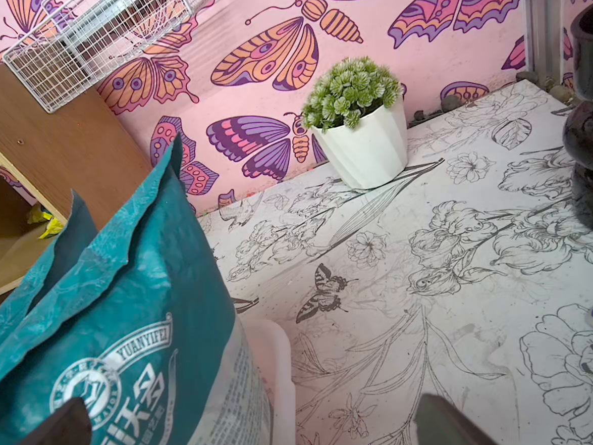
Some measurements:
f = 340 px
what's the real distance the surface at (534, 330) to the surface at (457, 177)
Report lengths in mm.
229 mm

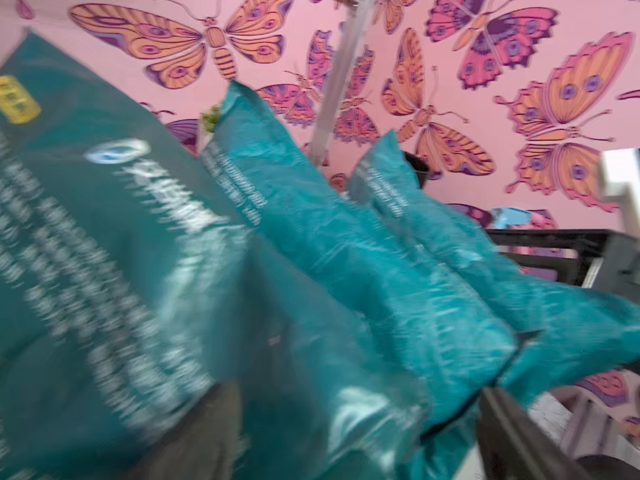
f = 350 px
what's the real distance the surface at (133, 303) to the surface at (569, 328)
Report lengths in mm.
174 mm

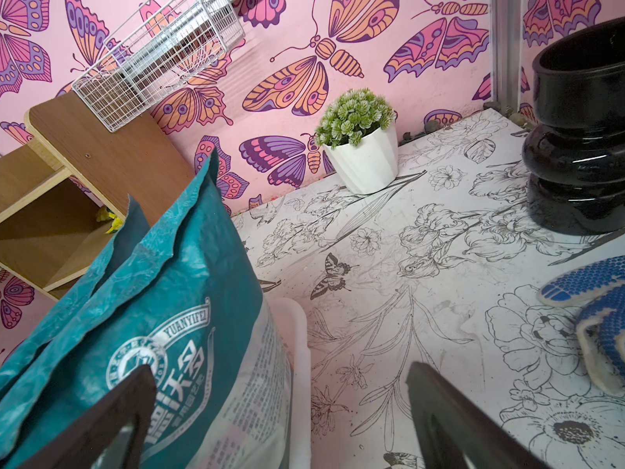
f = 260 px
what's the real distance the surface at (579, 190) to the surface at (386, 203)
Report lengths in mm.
246 mm

